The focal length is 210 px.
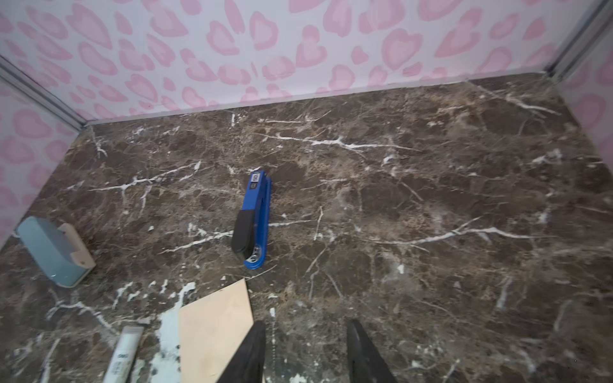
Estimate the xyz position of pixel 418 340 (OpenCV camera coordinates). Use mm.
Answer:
(137, 168, 259)

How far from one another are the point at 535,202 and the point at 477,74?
258mm

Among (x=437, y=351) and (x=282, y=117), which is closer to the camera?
(x=437, y=351)

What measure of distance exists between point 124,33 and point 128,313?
0.499m

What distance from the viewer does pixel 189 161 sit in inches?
18.44

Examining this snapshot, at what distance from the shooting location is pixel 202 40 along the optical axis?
43.5 centimetres

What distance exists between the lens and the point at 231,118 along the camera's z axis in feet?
1.662

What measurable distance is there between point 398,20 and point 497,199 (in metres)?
0.323

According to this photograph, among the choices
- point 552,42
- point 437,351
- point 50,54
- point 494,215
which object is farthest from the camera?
point 50,54

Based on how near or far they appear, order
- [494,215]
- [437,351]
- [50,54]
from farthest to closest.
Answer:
[50,54], [494,215], [437,351]

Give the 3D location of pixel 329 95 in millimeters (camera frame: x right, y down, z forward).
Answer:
(54, -200, 475)

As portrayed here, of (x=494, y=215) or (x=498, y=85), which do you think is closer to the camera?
(x=494, y=215)

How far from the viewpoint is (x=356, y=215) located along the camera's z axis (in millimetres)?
343

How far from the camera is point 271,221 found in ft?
1.201

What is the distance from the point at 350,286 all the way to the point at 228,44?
0.482 metres

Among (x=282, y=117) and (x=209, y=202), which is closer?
(x=209, y=202)

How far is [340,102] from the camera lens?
460 millimetres

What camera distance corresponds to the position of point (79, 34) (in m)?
0.444

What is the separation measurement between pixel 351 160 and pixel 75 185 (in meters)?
0.640

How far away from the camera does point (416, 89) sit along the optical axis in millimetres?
434

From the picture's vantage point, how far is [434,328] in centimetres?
26.2

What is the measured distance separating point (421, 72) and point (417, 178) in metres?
0.245

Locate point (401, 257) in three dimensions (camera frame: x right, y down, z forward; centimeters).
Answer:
(13.6, 8.6, 30.4)
